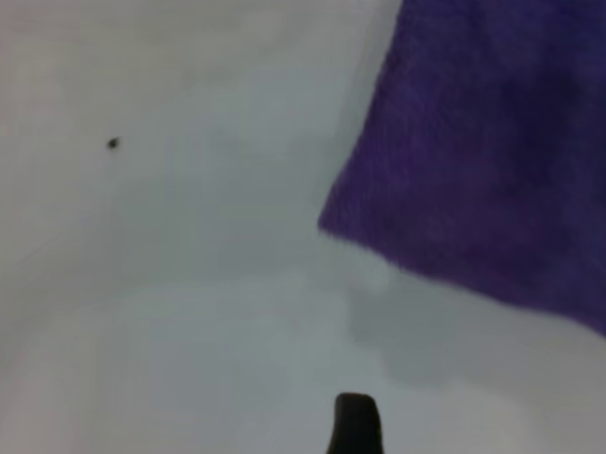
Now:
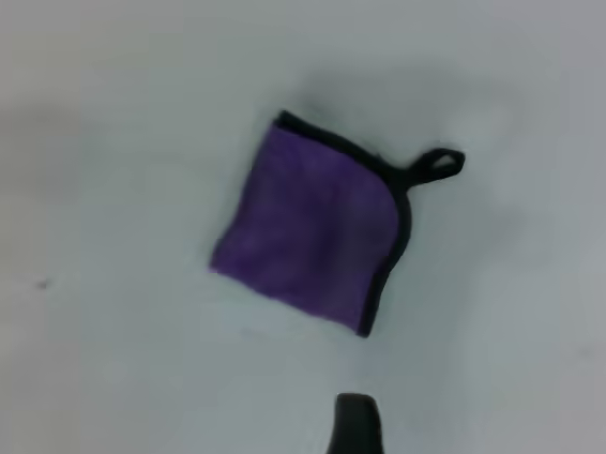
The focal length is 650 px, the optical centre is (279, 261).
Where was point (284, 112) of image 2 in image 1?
out of view
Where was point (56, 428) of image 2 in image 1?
[102, 365]
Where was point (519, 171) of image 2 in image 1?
out of view
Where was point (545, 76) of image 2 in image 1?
out of view
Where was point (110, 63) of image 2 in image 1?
out of view
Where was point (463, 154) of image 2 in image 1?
out of view
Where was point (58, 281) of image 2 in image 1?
[132, 132]
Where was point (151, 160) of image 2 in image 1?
out of view
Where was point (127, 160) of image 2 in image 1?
out of view
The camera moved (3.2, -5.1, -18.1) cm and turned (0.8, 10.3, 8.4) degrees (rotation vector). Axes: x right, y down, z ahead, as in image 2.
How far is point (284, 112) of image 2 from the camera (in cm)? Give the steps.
Same point in image 1: out of view, so can't triangulate
Depth ~ 41.7 cm
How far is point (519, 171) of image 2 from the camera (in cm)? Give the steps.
Same point in image 1: out of view, so can't triangulate
Depth ~ 42.6 cm
